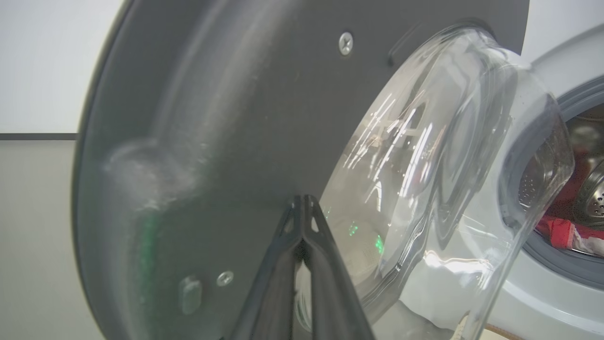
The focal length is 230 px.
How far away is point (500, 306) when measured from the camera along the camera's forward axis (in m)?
0.446

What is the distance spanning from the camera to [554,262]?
378 mm

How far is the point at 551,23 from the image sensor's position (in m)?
0.278

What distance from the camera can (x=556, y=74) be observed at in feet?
0.988

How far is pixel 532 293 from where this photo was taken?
0.413m

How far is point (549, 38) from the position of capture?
0.285 metres

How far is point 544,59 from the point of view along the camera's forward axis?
304 millimetres

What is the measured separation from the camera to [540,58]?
1.001ft
